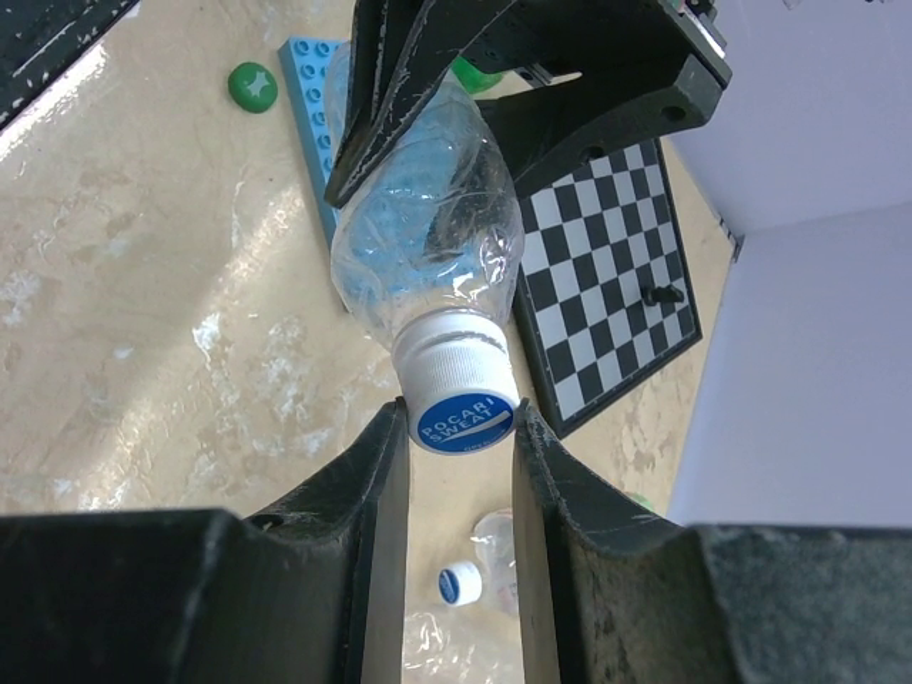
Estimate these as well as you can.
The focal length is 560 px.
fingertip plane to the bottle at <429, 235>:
48 millimetres
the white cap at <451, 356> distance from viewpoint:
142 millimetres
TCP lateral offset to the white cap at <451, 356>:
left: 3 millimetres
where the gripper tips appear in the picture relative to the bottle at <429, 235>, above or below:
below
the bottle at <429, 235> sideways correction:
left: 10 millimetres
